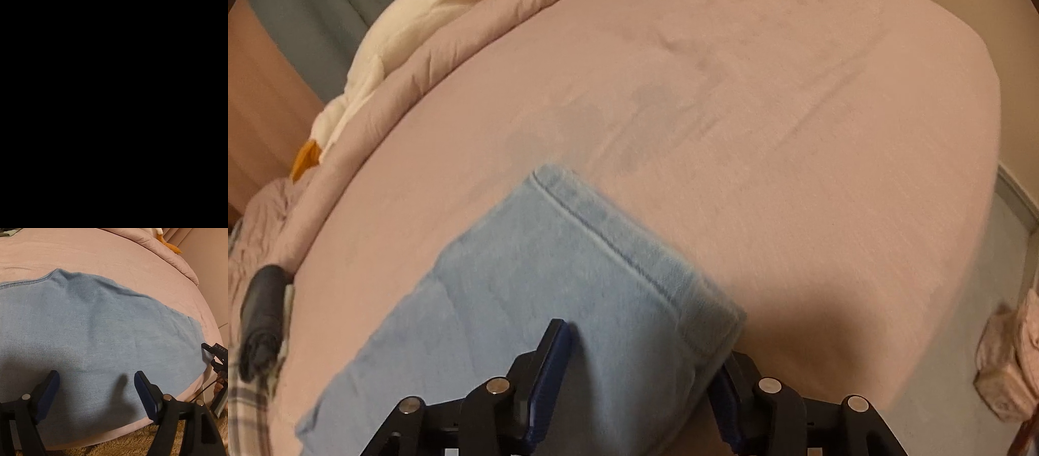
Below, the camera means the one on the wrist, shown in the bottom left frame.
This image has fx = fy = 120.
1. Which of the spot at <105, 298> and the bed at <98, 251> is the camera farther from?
It would be the bed at <98, 251>.
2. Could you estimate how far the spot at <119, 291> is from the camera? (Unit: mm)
177 millimetres.
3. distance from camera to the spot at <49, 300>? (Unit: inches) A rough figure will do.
It's 5 inches away.
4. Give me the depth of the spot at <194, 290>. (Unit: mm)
Approximately 628 millimetres.
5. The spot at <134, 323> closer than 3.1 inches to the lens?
No
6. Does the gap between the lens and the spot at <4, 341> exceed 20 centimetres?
No
